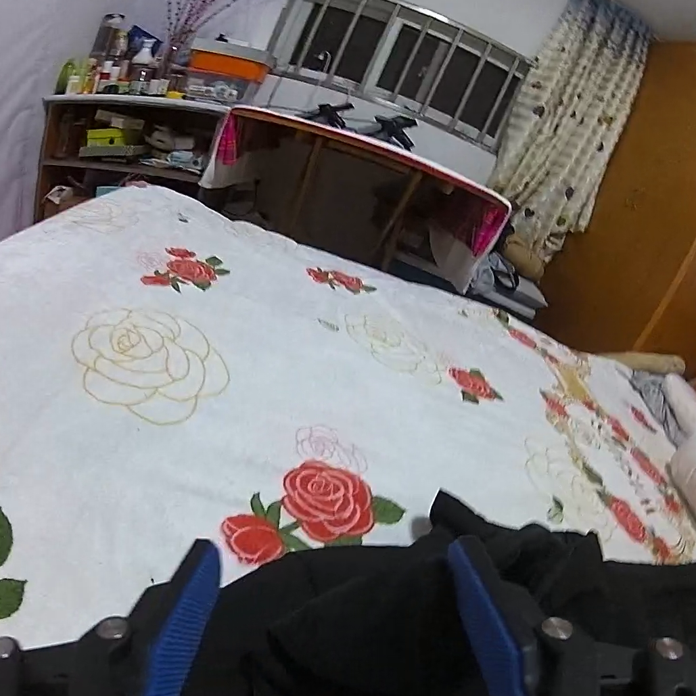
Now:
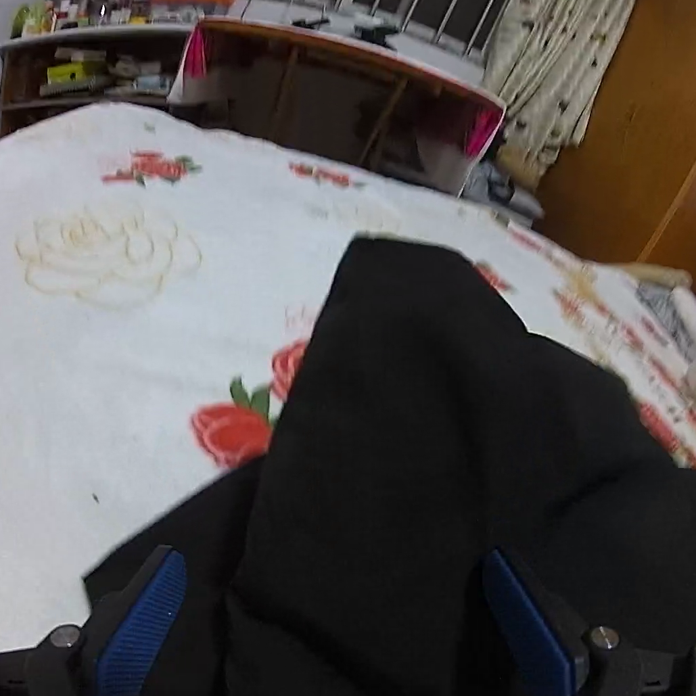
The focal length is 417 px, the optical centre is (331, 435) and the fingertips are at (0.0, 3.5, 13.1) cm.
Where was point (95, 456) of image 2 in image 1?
[150, 551]
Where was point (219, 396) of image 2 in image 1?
[242, 508]
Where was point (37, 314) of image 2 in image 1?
[96, 422]
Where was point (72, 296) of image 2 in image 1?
[123, 408]
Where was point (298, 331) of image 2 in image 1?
[305, 454]
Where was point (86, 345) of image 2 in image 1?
[138, 457]
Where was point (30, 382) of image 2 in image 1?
[95, 484]
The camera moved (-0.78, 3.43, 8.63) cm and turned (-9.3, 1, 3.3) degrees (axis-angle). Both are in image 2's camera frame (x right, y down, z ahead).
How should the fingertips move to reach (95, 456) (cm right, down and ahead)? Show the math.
In image 1: (150, 551)
Lens distortion: too large to triangulate
Estimated depth ≈ 19.3 cm
Right of the camera ≈ -12.3 cm
Down from the camera ≈ 1.1 cm
From the fingertips = (right, down, depth) - fingertips = (-12.3, 1.1, 19.3) - (0.0, 3.5, 13.1) = (-12.3, -2.4, 6.2) cm
If I closed now, would that point be between the fingertips? no
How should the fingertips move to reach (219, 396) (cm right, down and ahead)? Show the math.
In image 1: (242, 508)
Lens distortion: too large to triangulate
Estimated depth ≈ 25.1 cm
Right of the camera ≈ -6.9 cm
Down from the camera ≈ -2.4 cm
From the fingertips = (right, down, depth) - fingertips = (-6.9, -2.4, 25.1) - (0.0, 3.5, 13.1) = (-6.9, -5.9, 12.0) cm
If I closed now, would that point be between the fingertips? no
